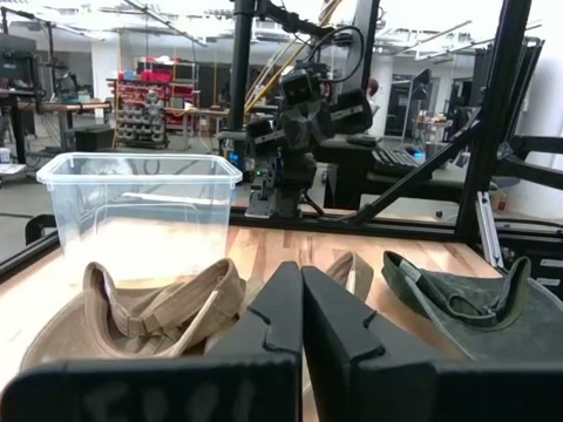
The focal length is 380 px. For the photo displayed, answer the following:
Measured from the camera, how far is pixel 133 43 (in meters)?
4.66

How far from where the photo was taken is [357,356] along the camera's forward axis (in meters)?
0.06

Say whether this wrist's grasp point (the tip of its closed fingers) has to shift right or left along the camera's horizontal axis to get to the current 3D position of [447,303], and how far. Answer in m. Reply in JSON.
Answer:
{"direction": "right", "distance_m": 0.202}

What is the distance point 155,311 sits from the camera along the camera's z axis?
37.7 cm

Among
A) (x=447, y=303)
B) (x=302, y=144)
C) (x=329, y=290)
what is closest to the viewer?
(x=329, y=290)

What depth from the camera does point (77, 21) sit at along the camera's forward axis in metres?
4.47

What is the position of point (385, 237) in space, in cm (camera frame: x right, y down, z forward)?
(20.4, 5.2, 75.6)

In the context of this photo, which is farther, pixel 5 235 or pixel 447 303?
pixel 5 235

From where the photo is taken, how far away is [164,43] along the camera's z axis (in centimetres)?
469.5

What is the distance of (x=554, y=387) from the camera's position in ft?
0.12

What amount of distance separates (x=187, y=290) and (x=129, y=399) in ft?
1.26

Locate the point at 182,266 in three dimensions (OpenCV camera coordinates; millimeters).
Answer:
(-139, 78, 528)

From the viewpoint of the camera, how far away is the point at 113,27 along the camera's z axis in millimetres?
4541

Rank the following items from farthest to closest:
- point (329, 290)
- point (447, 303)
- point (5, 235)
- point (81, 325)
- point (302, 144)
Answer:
point (5, 235) > point (302, 144) > point (447, 303) > point (81, 325) > point (329, 290)

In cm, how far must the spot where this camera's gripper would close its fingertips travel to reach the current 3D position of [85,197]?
42.7

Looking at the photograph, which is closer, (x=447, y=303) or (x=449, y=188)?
(x=447, y=303)

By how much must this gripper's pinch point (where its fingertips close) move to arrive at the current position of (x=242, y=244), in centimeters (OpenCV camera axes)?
(-7.6, 3.9, 56.0)

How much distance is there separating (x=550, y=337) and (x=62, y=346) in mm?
501

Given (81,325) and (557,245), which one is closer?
(81,325)

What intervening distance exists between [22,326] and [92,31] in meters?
5.16

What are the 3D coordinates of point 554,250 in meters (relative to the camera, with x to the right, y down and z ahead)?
(0.574, 0.083, 0.810)

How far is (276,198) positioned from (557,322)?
0.50 meters

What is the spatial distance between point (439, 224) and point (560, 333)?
1.316 ft

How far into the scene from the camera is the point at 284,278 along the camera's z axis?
3.60 inches

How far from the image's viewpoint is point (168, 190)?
1.591 feet

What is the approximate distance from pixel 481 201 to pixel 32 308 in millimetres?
754

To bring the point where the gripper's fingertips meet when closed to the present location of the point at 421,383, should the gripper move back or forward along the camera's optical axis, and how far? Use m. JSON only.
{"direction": "back", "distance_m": 0.068}
